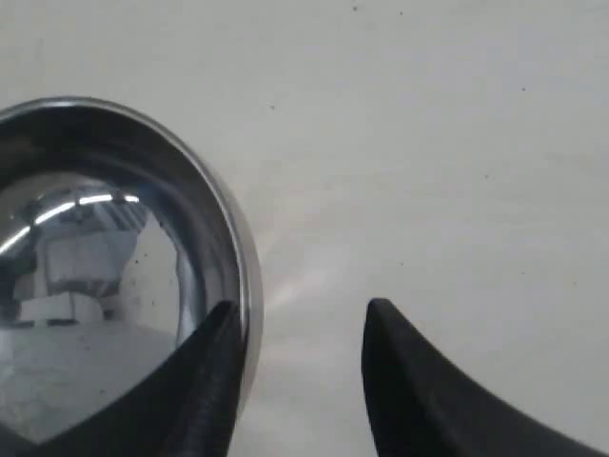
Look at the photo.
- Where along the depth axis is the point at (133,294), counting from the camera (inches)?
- ~6.6 in
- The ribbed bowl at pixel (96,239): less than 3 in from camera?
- no
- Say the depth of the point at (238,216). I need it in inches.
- ~7.8 in
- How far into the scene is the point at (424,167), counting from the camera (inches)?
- ~7.6 in
